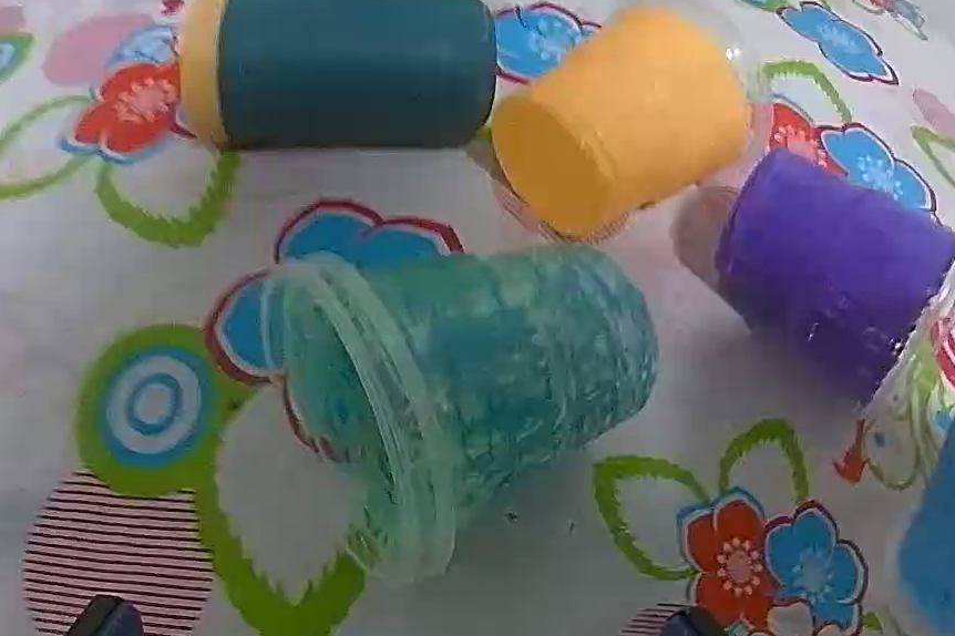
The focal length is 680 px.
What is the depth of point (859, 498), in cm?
19.0
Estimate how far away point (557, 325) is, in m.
0.15
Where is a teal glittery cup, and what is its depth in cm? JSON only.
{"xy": [441, 379], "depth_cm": 13.0}
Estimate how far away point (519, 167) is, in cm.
22.1
